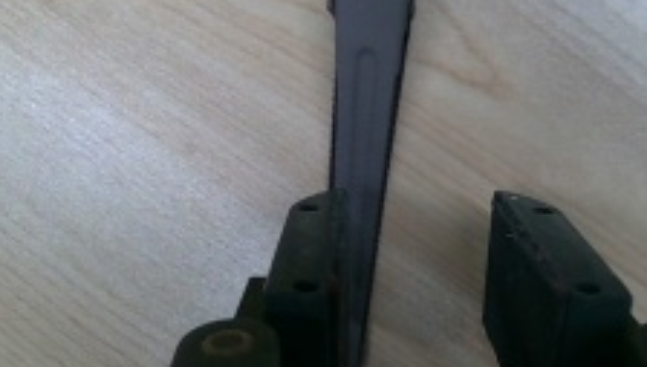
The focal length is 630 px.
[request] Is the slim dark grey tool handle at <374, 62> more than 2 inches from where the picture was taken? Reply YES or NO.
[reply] YES
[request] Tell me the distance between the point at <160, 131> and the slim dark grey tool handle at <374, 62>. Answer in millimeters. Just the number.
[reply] 42
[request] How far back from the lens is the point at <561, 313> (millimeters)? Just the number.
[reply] 69
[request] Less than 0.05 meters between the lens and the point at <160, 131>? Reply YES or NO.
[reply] NO
